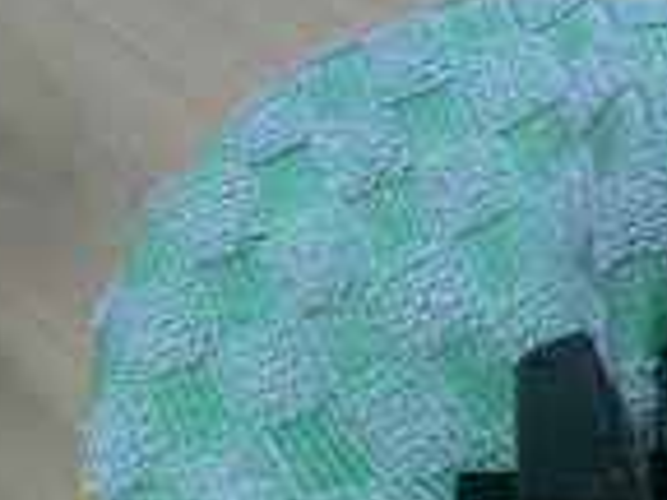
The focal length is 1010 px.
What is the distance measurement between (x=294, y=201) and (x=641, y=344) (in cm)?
5.7

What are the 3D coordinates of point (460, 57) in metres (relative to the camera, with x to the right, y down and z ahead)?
(0.018, -0.026, 0.142)

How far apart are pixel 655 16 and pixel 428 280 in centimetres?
4.7

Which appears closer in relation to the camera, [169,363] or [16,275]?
[169,363]

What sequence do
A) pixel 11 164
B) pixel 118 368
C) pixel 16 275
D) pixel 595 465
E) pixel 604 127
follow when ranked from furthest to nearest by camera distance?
pixel 11 164 → pixel 16 275 → pixel 118 368 → pixel 604 127 → pixel 595 465

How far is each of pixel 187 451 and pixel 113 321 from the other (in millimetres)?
28

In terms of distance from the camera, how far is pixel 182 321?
0.447ft

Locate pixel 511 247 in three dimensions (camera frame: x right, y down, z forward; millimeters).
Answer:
(21, 0, 116)

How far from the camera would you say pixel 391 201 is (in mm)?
130

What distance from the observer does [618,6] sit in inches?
5.32

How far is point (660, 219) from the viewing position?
101mm

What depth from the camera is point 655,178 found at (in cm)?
10.4

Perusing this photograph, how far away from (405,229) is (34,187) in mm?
247

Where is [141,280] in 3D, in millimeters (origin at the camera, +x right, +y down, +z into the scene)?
(-26, 5, 147)

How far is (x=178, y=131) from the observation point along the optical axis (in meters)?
0.349

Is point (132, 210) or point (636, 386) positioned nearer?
point (636, 386)

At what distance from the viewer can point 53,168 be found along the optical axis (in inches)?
13.94

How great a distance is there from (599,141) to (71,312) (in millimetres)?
226

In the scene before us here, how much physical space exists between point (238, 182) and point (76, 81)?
0.249 metres

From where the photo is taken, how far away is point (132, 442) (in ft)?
0.425

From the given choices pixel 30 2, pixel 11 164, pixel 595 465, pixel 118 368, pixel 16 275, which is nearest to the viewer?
pixel 595 465

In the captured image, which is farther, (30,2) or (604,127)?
(30,2)

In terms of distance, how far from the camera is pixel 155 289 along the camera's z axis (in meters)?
0.143
